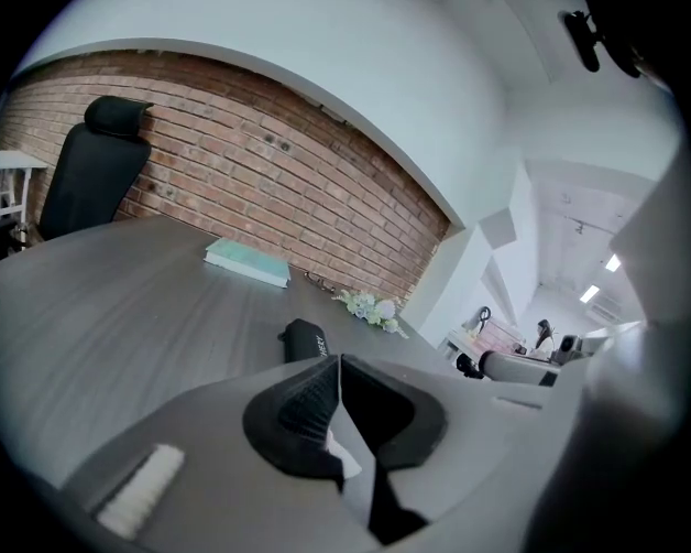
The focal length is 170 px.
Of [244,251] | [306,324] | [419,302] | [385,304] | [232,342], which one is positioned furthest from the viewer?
[419,302]

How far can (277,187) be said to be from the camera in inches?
23.05

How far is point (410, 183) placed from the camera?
80.3 centimetres

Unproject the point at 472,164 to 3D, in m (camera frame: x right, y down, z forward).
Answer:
(0.791, -0.689, 0.770)

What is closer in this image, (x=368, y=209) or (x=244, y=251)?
(x=244, y=251)

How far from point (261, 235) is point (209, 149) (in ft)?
1.340

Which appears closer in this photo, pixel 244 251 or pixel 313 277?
pixel 244 251

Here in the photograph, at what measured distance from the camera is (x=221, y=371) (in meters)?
0.164

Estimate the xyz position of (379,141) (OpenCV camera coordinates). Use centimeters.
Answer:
(14.7, -57.9, 59.1)

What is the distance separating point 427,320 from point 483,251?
658 mm

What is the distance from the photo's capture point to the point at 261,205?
0.586 metres

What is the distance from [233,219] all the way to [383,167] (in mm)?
715

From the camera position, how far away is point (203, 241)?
0.444 meters

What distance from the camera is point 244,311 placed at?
29.3 cm

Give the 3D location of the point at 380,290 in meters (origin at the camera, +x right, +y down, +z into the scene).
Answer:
(0.209, 0.083, 0.989)

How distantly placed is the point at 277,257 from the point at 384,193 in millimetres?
598

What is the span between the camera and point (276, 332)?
0.294 m

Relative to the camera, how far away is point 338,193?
27.08 inches

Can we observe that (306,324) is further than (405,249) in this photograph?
No

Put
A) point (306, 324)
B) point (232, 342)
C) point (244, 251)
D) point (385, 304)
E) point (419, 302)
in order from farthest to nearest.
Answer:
1. point (419, 302)
2. point (385, 304)
3. point (244, 251)
4. point (306, 324)
5. point (232, 342)

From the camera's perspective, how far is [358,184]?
0.706m

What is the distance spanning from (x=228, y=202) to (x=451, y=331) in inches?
67.50

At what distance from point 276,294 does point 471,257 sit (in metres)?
1.161
